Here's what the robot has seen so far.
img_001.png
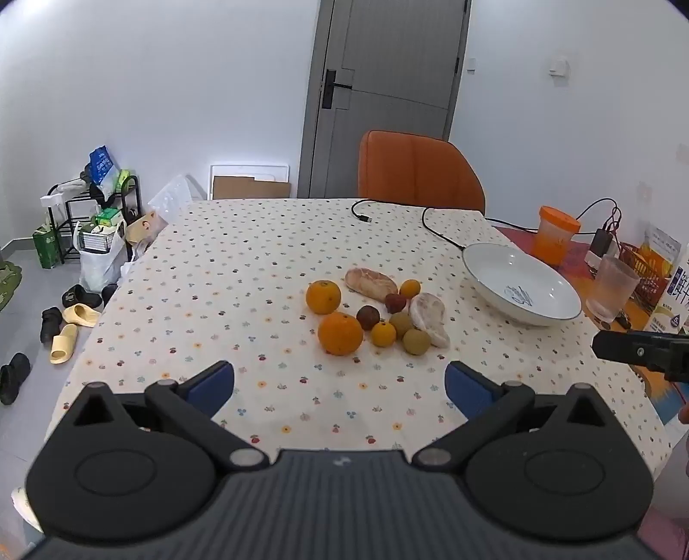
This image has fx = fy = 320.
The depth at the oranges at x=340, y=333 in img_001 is 29 centimeters.
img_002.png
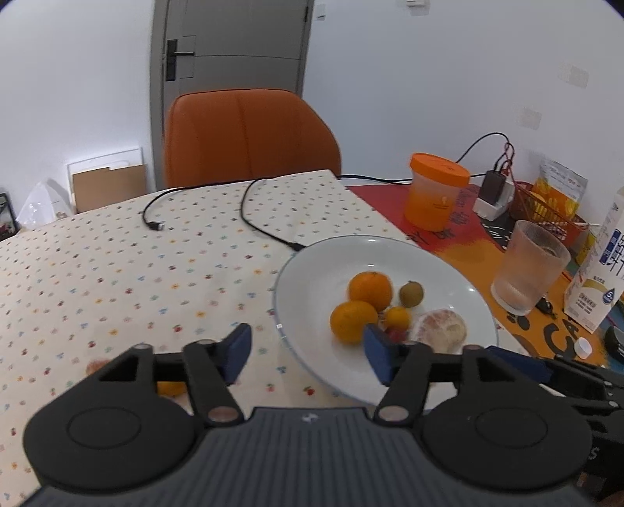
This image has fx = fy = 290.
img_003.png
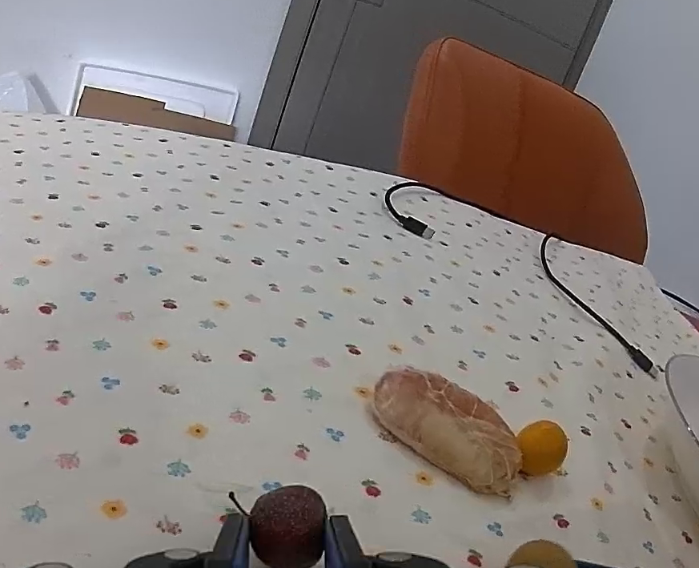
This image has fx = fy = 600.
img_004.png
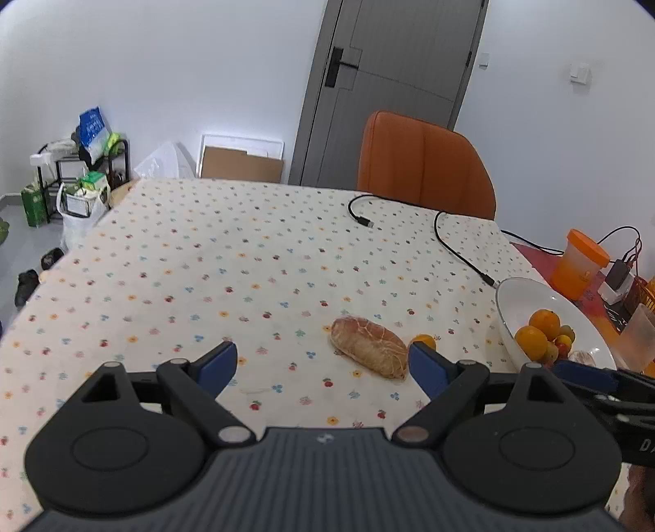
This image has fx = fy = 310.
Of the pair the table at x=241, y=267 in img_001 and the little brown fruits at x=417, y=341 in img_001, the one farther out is the table.
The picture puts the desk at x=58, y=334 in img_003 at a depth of 22 centimeters.
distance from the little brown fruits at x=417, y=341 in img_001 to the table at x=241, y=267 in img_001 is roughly 25 centimeters
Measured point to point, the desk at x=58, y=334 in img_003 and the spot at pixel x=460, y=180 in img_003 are 51 centimeters apart.
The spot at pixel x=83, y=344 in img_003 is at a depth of 22 centimeters.
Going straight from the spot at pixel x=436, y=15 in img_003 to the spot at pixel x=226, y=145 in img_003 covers 133 centimeters.
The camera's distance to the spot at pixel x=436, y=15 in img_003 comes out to 159 centimeters.
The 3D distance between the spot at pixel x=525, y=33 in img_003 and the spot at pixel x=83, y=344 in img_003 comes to 176 centimeters.
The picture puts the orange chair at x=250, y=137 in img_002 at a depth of 63 centimeters.
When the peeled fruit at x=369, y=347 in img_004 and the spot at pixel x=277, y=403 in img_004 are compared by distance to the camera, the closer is the spot at pixel x=277, y=403 in img_004.
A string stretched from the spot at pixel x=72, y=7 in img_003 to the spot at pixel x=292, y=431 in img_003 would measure 163 centimeters.
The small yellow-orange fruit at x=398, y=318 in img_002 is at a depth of 23 centimeters.
